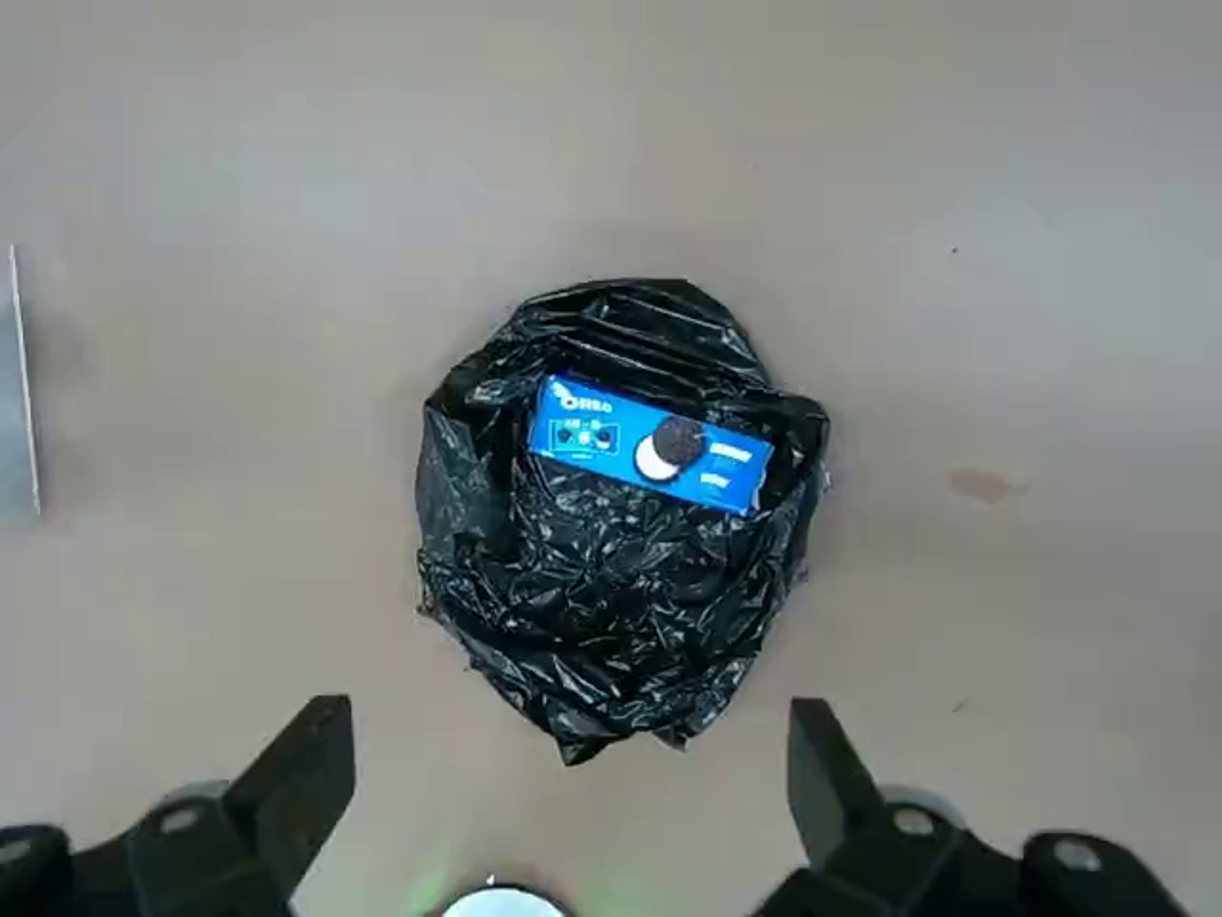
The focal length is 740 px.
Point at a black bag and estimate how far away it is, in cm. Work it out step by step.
Pixel: (613, 591)
Endpoints: (470, 353), (757, 652)
Span in pixels = √((757 - 470)² + (652 - 353)²) = 414 px
Physical span ≈ 33.2 cm
Depth = focal length × physical span / span in pixels = 740 × 33.2 / 414 = 59.3 cm
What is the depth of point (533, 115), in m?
0.563
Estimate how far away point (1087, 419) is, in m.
0.607
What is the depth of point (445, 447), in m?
0.556
